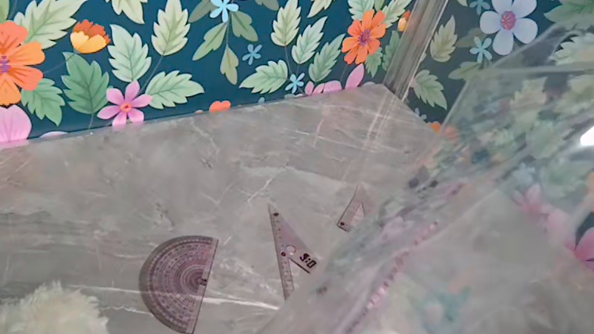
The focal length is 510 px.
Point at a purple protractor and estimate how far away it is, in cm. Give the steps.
Location: (176, 268)
Edges: (161, 322), (185, 236)
Size in the image = √((185 - 161)² + (322 - 236)²) = 89 px
Physical size ≈ 8.2 cm
Distance = focal length × physical size / size in the image = 510 × 8.2 / 89 = 47.0 cm
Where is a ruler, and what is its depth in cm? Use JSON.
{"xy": [292, 252], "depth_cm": 51.0}
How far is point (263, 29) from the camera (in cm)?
65.5
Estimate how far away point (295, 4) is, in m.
0.664
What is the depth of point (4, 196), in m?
0.460
